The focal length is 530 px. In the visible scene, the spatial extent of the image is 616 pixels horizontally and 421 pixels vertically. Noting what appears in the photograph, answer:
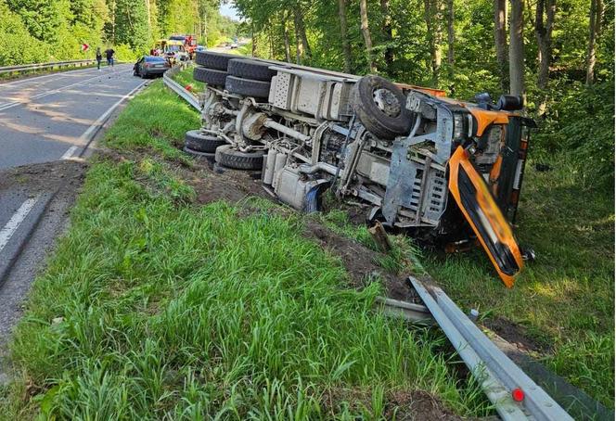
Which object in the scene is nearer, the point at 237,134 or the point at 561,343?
the point at 561,343

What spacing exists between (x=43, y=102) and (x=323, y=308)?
14666 millimetres

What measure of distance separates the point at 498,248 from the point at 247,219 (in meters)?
2.56

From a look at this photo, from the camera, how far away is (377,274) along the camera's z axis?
4.31 metres

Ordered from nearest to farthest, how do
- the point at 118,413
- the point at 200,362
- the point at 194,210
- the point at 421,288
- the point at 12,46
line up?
the point at 118,413 < the point at 200,362 < the point at 421,288 < the point at 194,210 < the point at 12,46

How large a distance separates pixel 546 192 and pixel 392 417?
8.14 metres

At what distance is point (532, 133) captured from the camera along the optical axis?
12375 mm

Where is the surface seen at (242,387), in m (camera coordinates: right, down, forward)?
(-0.31, 0.84, 2.50)

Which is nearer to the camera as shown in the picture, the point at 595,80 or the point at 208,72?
the point at 208,72

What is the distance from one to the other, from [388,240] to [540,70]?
1121 centimetres

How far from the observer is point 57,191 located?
623 centimetres

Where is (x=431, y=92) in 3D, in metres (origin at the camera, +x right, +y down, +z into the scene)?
(1.72, -1.64, 7.28)

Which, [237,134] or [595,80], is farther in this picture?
[595,80]

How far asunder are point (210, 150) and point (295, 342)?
23.1 ft

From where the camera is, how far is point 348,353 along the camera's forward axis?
2.76m

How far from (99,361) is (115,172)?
4.15m

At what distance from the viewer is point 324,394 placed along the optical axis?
2492 millimetres

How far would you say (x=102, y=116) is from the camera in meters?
13.2

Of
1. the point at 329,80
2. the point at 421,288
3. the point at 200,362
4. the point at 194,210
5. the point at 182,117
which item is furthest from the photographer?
the point at 182,117

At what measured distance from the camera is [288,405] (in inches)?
91.4

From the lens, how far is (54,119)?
1212 cm

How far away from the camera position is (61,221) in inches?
205

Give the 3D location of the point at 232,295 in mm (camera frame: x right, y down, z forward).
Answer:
(-475, 533, 3301)
